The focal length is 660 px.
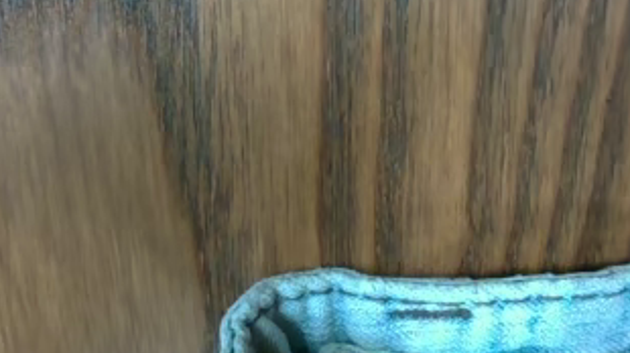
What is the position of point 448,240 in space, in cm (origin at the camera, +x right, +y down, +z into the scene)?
(1.9, 0.9, 9.5)

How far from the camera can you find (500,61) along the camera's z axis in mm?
88

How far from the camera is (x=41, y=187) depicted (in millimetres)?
91

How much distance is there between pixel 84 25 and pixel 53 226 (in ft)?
0.094

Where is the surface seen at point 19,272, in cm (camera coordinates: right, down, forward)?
(-4.3, 1.4, 9.5)

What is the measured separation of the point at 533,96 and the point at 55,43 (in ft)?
0.207

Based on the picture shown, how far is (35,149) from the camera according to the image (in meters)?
0.090

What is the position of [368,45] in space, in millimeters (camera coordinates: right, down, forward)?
(7, -17, 87)

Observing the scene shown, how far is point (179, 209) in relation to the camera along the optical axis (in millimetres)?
93

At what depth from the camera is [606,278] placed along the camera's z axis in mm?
94

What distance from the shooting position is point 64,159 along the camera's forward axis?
0.090 m

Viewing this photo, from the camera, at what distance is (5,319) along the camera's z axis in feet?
0.320

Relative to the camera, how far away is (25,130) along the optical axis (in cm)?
8.9

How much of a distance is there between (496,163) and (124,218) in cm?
5.3

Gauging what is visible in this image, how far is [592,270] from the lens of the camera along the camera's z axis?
0.098 metres

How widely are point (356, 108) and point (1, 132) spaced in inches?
1.89

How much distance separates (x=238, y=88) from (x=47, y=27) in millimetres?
25
